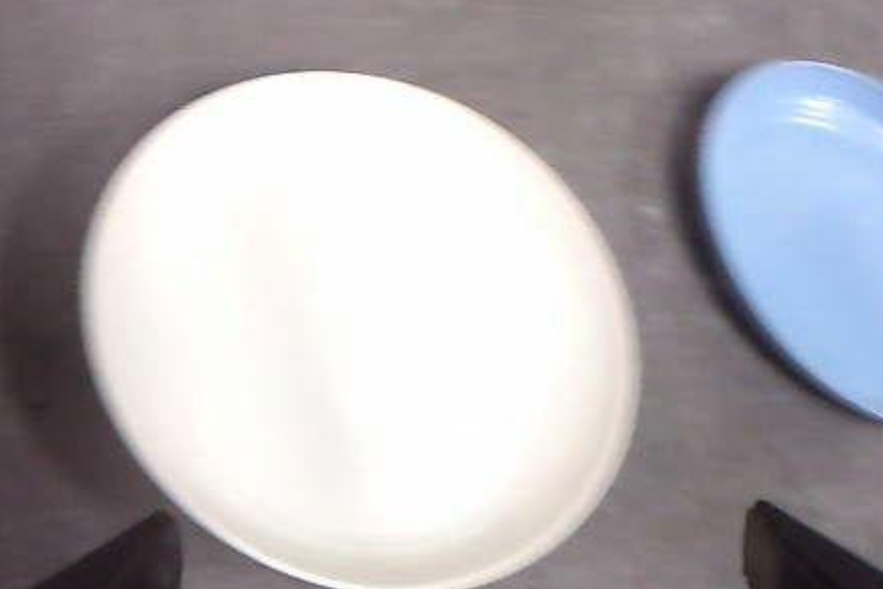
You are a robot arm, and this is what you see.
<question>Tell me the sideways distance I'd have to cover to line up with the white plate at (360,332). In centimeters, please. Use signs: + is left.</question>
<answer>4.2</answer>
<question>how far is the hand from the blue plate at (871,244) at the finger tips
In centimeters, please.</question>
<answer>42.0</answer>
